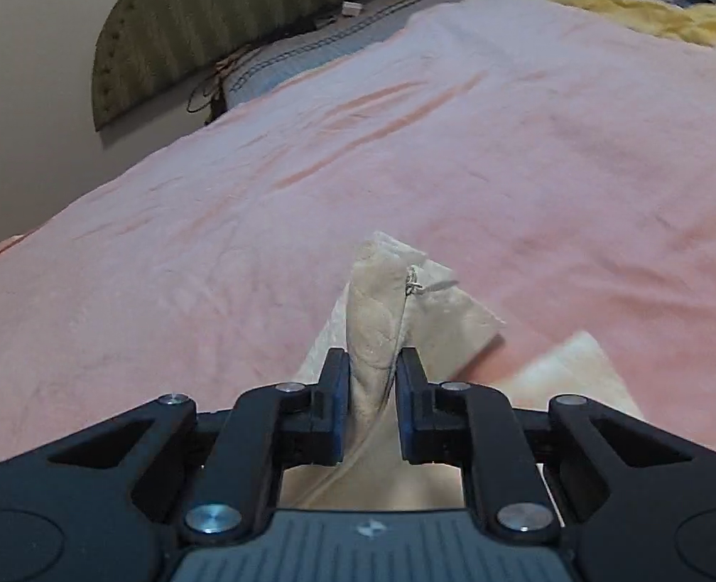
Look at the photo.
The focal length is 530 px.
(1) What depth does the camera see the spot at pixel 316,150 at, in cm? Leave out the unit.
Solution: 46.8
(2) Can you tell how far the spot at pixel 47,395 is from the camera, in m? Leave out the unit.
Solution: 0.353
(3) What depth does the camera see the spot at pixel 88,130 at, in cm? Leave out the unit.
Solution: 128.0
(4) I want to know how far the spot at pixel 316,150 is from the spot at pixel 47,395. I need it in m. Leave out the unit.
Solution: 0.312
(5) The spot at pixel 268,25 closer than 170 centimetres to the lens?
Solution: yep
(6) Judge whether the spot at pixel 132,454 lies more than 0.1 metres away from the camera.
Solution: nope
